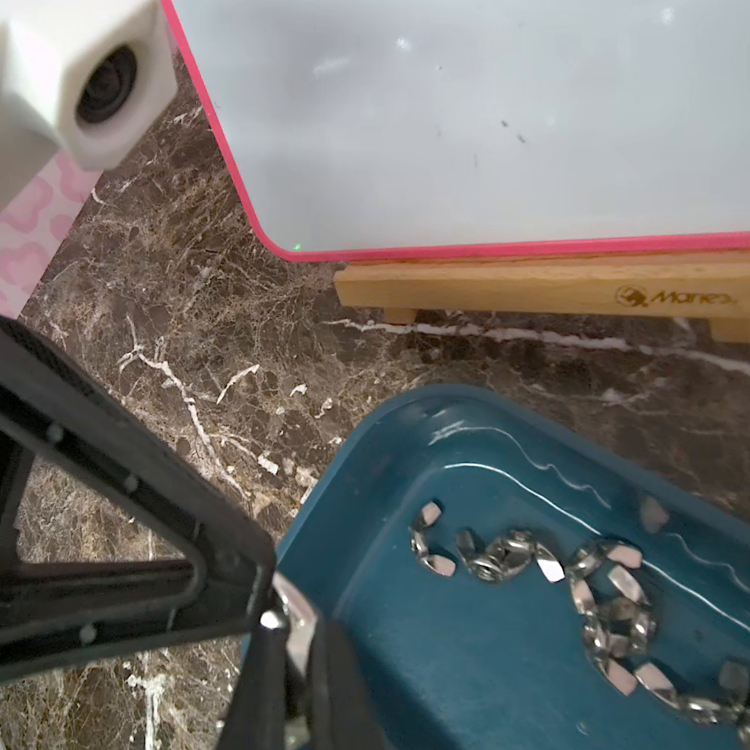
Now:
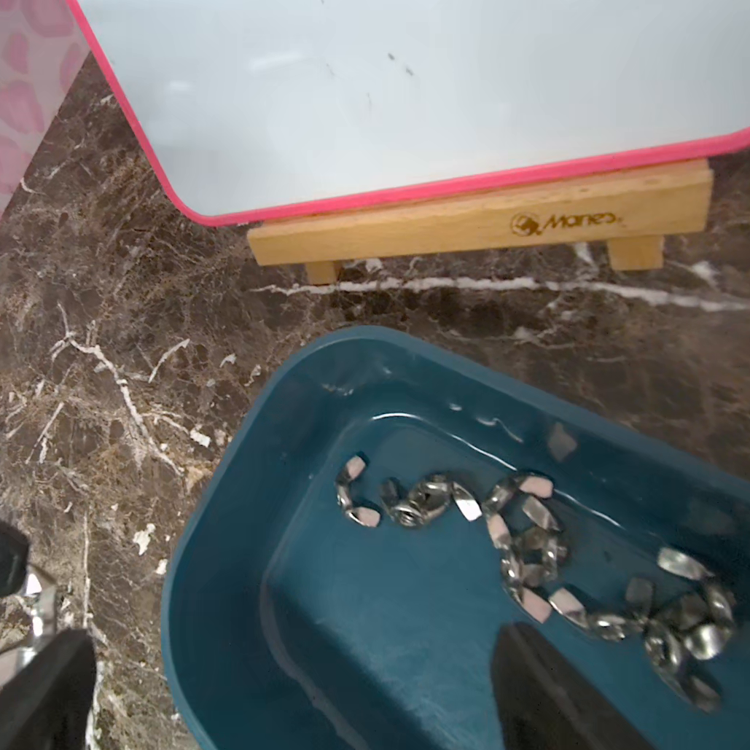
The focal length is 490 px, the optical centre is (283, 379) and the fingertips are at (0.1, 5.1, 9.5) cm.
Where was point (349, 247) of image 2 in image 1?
[440, 298]
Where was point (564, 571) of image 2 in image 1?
[652, 646]
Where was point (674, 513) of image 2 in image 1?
out of view
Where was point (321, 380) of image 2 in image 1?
[407, 429]
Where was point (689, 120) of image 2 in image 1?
out of view
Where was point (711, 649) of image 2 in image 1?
out of view
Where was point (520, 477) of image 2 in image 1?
[608, 545]
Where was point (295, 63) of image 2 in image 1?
[404, 119]
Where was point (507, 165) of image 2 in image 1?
[615, 233]
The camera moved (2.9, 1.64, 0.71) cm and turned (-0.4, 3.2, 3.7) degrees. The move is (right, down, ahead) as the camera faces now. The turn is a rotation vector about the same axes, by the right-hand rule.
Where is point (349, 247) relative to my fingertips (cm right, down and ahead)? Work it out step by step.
In image 1: (440, 298)
Lens distortion: small
With the camera's turn undone = (440, 298) rotated by (0.4, -3.2, -3.7) degrees = (405, 287)
Disparity in x = 405 - 349 = 56 px
Pixels from centre = 405 - 283 = 122 px
Depth = (focal length * move right - pixels from centre * move ahead) / disparity = (490 * 2.9 - 122 * 0.71) / 56 = (1421 - 86.62) / 56 = 1334.38 / 56 = 23.8 cm
Right of the camera: about 3.2 cm
Down from the camera: about -6.0 cm
Offset = (right, down, depth) - fingertips = (3.2, -6.0, 23.8) - (0.1, 5.1, 9.5) = (3.1, -11.1, 14.3) cm
Would closing now pinch that exact spot? no
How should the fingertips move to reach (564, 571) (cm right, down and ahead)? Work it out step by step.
In image 1: (652, 646)
Lens distortion: small
With the camera's turn undone = (652, 646) rotated by (0.4, -3.2, -3.7) degrees = (625, 609)
Disparity in x = 625 - 564 = 61 px
Pixels from centre = 625 - 283 = 342 px
Depth = (focal length * move right - pixels from centre * move ahead) / disparity = (490 * 2.9 - 342 * 0.71) / 61 = (1421 - 242.82) / 61 = 1178.18 / 61 = 19.3 cm
Right of the camera: about 11.1 cm
Down from the camera: about 7.1 cm
Offset = (right, down, depth) - fingertips = (11.1, 7.1, 19.3) - (0.1, 5.1, 9.5) = (11.0, 2.0, 9.8) cm
Would closing now pinch that exact spot? no
